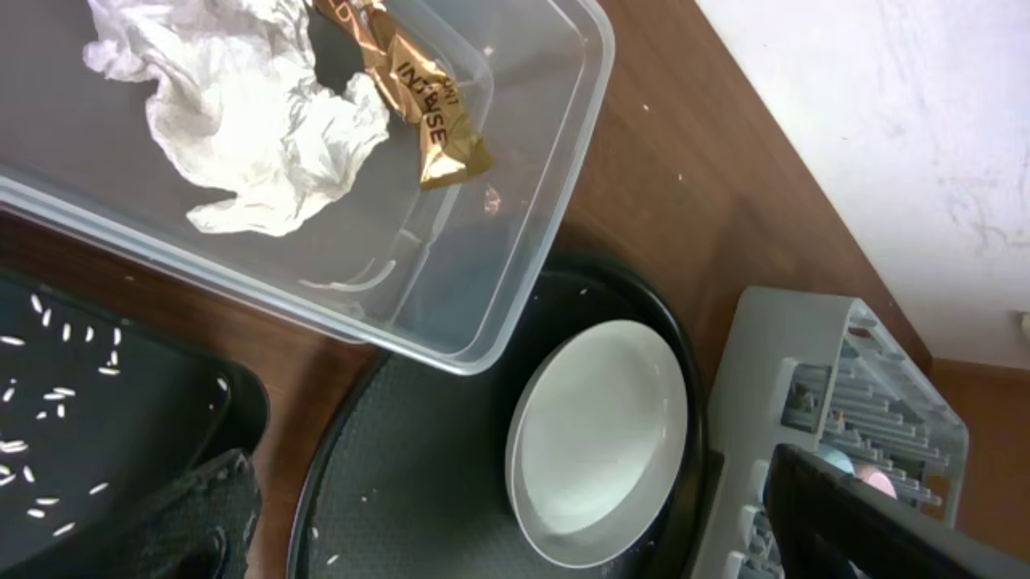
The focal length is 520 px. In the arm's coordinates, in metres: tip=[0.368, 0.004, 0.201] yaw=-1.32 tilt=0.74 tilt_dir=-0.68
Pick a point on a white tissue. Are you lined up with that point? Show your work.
White tissue: pixel (243, 103)
Spot straight below the gripper: (266, 339)
Offset right in the picture ~ -0.016 m
Offset up in the picture ~ 0.108 m
Picture right, in the arm's axes = (cos(yaw), sin(yaw)) = (cos(-1.32), sin(-1.32)) = (0.248, -0.969)
Picture up, in the arm's axes = (-sin(yaw), cos(yaw)) = (0.969, 0.248)
Move = offset right * picture right + offset up * picture up = -0.016 * (0.248, -0.969) + 0.108 * (0.969, 0.248) = (0.101, 0.042) m
New position = tip + move = (0.368, 0.004) + (0.101, 0.042) = (0.469, 0.046) m
Length of the move = sqrt(0.101**2 + 0.042**2) = 0.109 m
Lined up (within 0.02 m)? 0.109 >= 0.02, so no
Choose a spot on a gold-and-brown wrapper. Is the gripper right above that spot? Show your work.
Gold-and-brown wrapper: pixel (411, 87)
Spot straight below the gripper: (266, 339)
Offset right in the picture ~ 0.065 m
Offset up in the picture ~ 0.133 m
Picture right, in the arm's axes = (cos(yaw), sin(yaw)) = (cos(-1.32), sin(-1.32)) = (0.248, -0.969)
Picture up, in the arm's axes = (-sin(yaw), cos(yaw)) = (0.969, 0.248)
Move = offset right * picture right + offset up * picture up = 0.065 * (0.248, -0.969) + 0.133 * (0.969, 0.248) = (0.145, -0.030) m
New position = tip + move = (0.368, 0.004) + (0.145, -0.030) = (0.513, -0.026) m
Length of the move = sqrt(0.145**2 + (-0.030)**2) = 0.148 m
Lined up (within 0.02 m)? 0.148 >= 0.02, so no
